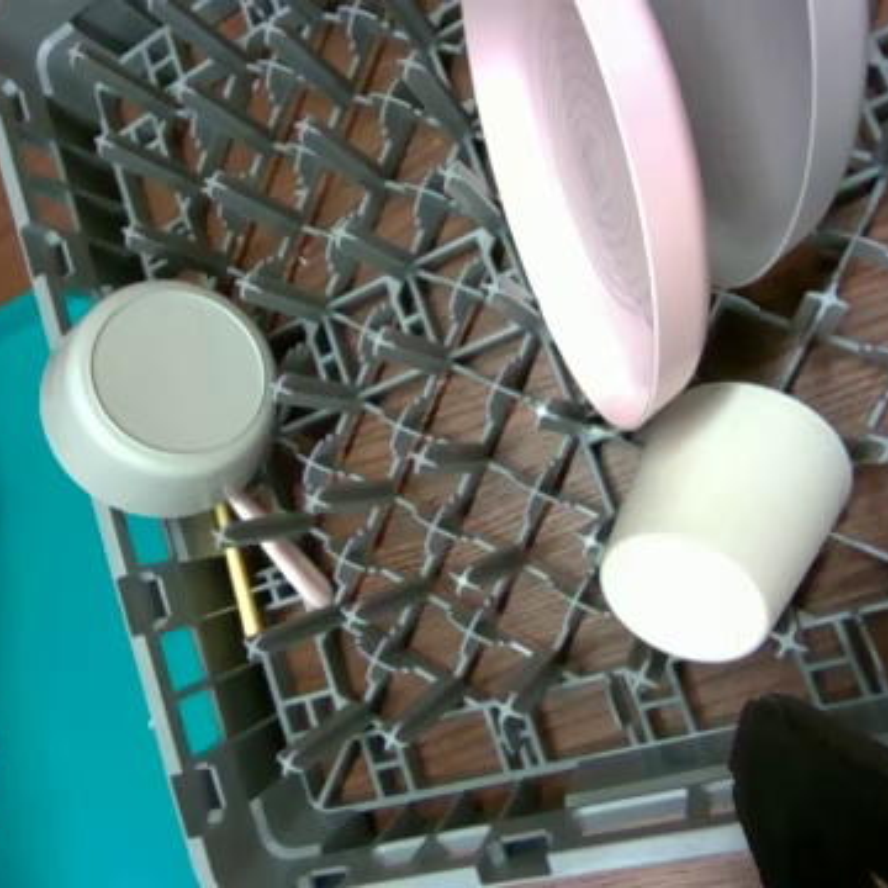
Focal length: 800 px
the small white cup seen at <736, 501> measured length: 103 millimetres
the small white cup seen at <736, 501> z distance from camera: 265 millimetres
